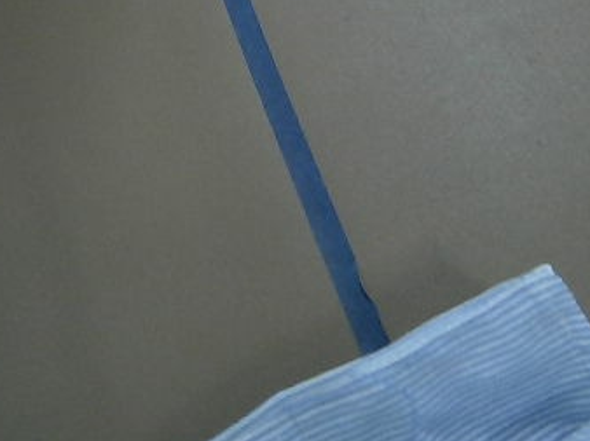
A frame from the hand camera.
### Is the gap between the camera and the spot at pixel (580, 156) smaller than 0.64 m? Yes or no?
Yes.

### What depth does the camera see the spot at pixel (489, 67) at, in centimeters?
28.4 cm.

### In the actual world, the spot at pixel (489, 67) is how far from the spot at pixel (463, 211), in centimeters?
5.6 cm.

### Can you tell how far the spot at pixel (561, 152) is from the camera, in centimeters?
26.9 cm.

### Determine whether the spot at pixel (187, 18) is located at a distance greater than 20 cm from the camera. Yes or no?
Yes.

